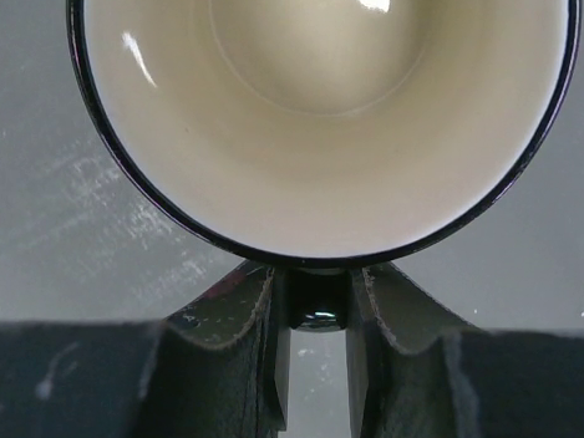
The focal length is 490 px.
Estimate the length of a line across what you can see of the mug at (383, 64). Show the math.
True size ≈ 9.6 cm
Opposite edges: (74, 64), (573, 64)
Size in the image = 573 - 74 = 499 px
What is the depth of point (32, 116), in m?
0.176
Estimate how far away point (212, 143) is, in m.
0.113
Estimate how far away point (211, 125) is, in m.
0.118
